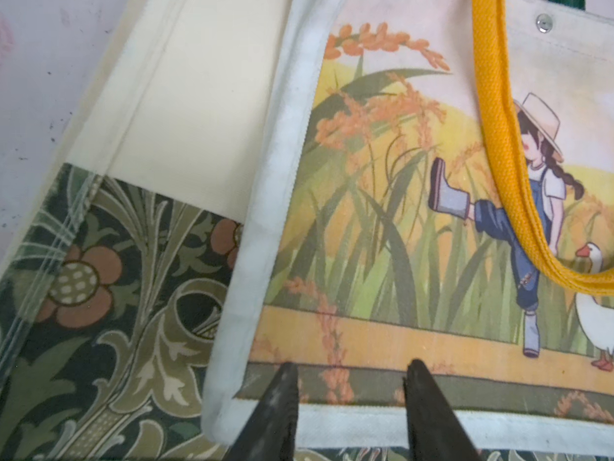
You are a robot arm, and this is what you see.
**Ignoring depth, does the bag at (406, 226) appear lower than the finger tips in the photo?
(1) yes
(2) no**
(2) no

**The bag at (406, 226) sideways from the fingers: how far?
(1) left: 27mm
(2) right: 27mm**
(2) right: 27mm

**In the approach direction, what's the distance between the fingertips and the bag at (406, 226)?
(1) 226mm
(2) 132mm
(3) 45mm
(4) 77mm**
(4) 77mm

